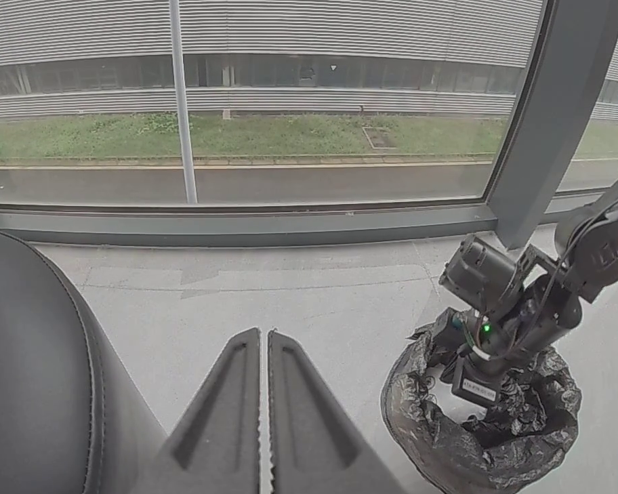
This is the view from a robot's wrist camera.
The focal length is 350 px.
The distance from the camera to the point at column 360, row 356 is 0.68m.
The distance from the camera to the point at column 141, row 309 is 0.68m.
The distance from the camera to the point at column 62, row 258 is 0.72m.
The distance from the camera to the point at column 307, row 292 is 0.77m.
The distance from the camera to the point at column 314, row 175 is 0.82m.
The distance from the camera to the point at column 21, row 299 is 0.19m.
